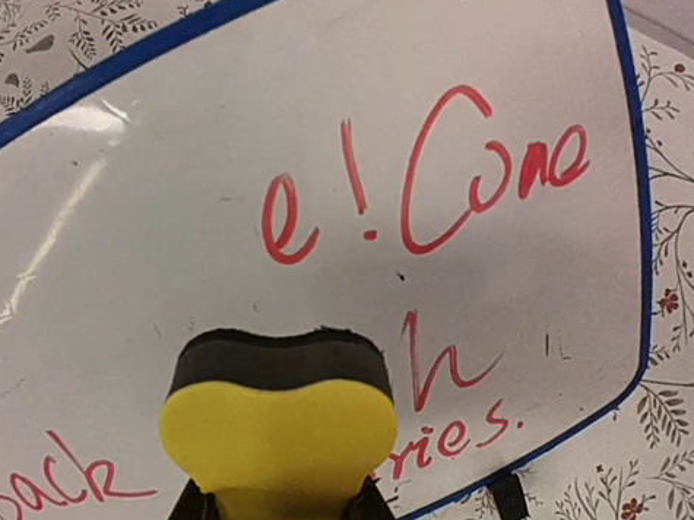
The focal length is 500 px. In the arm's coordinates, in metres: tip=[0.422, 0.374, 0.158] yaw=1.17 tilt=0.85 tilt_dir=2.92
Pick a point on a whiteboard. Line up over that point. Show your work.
Whiteboard: at (383, 145)
Spot straight below the gripper: (280, 481)
Offset right in the image ≈ 0.027 m
Offset up in the image ≈ 0.079 m
Image right, in the arm's axes = (cos(yaw), sin(yaw)) = (cos(1.17), sin(1.17)) = (0.390, 0.921)
Image up, in the arm's axes = (-sin(yaw), cos(yaw)) = (-0.921, 0.390)
Move = offset right × image right + offset up × image up = 0.027 × (0.390, 0.921) + 0.079 × (-0.921, 0.390) = (-0.062, 0.056) m
Goal = tip + move = (0.422, 0.374) + (-0.062, 0.056) = (0.360, 0.430) m
Length of the move = √((-0.062)² + 0.056²) = 0.084 m
Lined up to begin with (within 0.02 m)? 0.084 ≥ 0.02, so no
